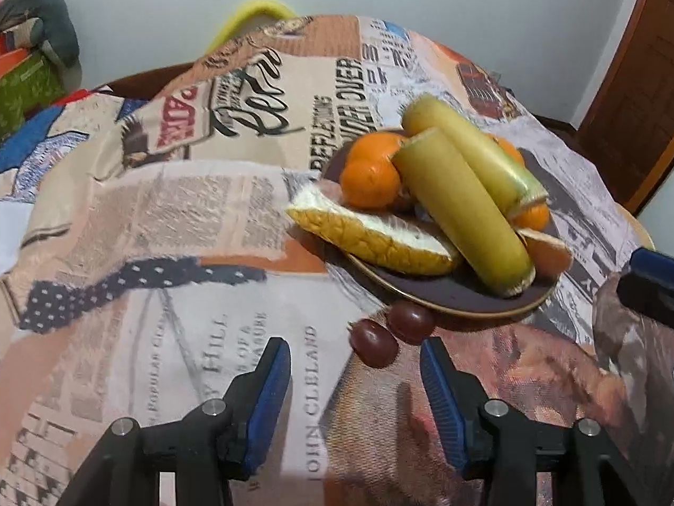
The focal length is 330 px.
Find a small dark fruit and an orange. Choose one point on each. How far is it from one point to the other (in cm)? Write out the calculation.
Small dark fruit: at (375, 345), depth ≈ 15.5 cm
Orange: at (369, 183), depth ≈ 17.2 cm
Difference across the image ≈ 8.3 cm
Depth difference = 17.2 - 15.5 = 1.7 cm
Total distance = sqrt(difference across the image^2 + depth difference^2) = sqrt(8.3^2 + 1.7^2) = 8.5 cm
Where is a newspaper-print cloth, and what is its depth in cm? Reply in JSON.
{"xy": [155, 276], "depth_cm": 15.9}
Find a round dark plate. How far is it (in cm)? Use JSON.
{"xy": [457, 292], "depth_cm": 19.5}
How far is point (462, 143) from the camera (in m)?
0.19
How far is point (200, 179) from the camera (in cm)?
21.1
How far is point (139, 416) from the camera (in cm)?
11.6
